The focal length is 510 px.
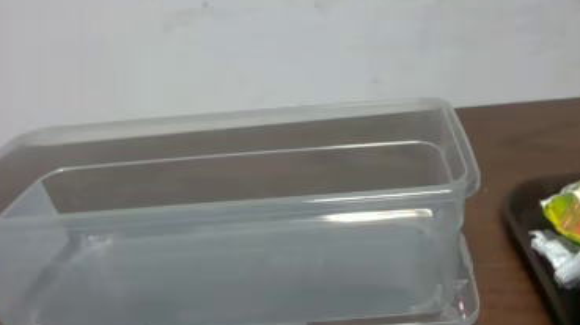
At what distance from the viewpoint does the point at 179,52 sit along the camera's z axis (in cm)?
60.0

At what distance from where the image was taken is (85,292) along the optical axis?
32.8 centimetres

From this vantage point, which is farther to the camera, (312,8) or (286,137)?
(312,8)

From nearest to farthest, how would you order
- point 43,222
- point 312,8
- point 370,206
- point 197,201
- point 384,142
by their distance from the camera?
point 370,206 < point 43,222 < point 384,142 < point 197,201 < point 312,8

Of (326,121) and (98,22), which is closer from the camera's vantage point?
(326,121)

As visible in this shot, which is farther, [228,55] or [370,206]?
[228,55]

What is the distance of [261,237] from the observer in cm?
28.8

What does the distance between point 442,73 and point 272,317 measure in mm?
378

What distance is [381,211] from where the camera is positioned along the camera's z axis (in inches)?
10.58

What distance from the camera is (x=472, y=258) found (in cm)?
35.9

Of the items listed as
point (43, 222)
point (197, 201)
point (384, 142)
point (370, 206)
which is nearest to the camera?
point (370, 206)

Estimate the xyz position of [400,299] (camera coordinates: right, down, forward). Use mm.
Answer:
(69, 86, 311)

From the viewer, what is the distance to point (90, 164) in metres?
0.41

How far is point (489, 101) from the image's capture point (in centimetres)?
59.3

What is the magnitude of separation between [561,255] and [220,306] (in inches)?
8.74

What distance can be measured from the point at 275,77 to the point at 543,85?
0.32 metres

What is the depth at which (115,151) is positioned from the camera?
409 millimetres

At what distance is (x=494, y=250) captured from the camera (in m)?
0.36

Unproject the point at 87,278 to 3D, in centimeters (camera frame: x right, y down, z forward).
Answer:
(-11.9, 7.0, 32.1)

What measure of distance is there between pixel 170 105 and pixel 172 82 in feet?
0.10

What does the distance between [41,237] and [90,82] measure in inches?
14.10

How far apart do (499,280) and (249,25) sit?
38.5 centimetres

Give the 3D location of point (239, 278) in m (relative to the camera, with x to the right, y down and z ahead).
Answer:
(-0.029, 0.069, 0.307)
